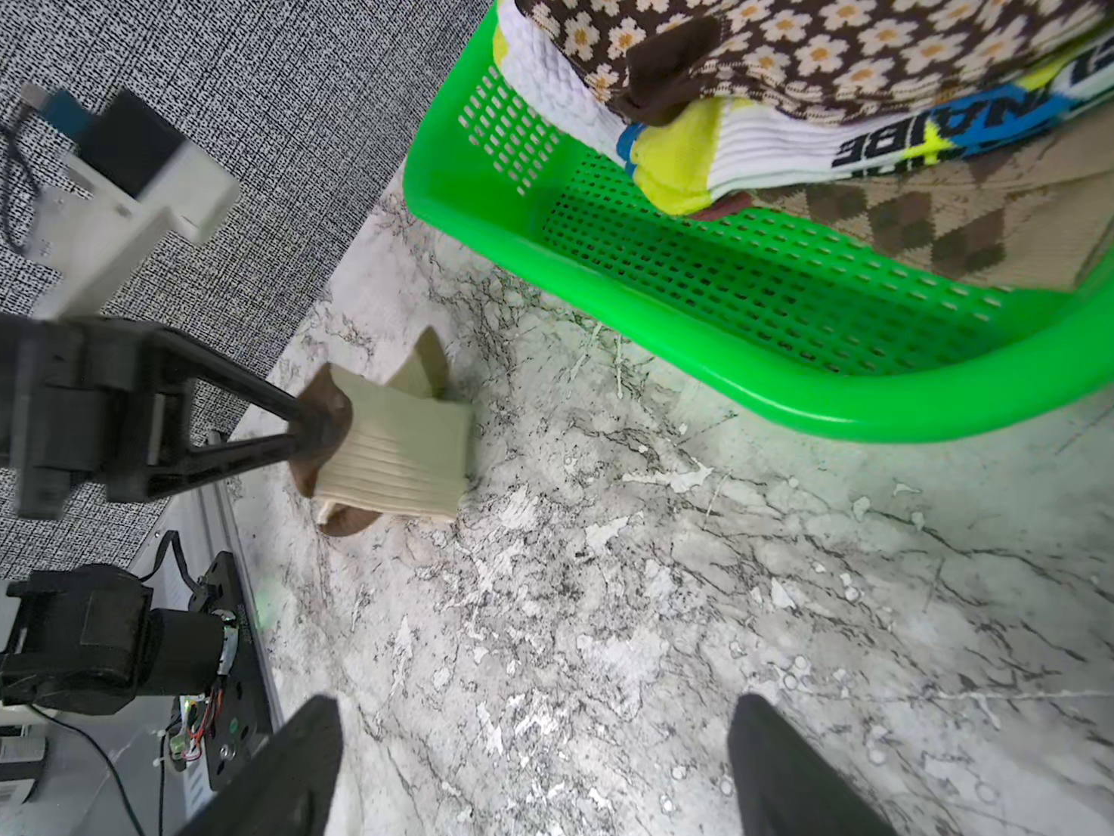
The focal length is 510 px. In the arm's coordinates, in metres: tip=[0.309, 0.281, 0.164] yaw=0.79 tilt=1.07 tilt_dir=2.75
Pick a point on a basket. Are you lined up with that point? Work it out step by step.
Basket: pixel (858, 348)
Where the gripper would land, going straight down: (753, 730)
Gap right in the picture ≈ 0.074 m
Gap up in the picture ≈ 0.142 m
Picture right, in the arm's axes = (cos(yaw), sin(yaw)) = (cos(0.79), sin(0.79)) = (0.704, 0.710)
Picture up, in the arm's axes = (-sin(yaw), cos(yaw)) = (-0.710, 0.704)
Move = gap right * picture right + gap up * picture up = 0.074 * (0.704, 0.710) + 0.142 * (-0.710, 0.704) = (-0.049, 0.153) m
New position = tip + move = (0.309, 0.281) + (-0.049, 0.153) = (0.260, 0.434) m
Length of the move = sqrt((-0.049)^2 + 0.153^2) = 0.161 m
Lined up (within 0.02 m)? 0.161 >= 0.02, so no
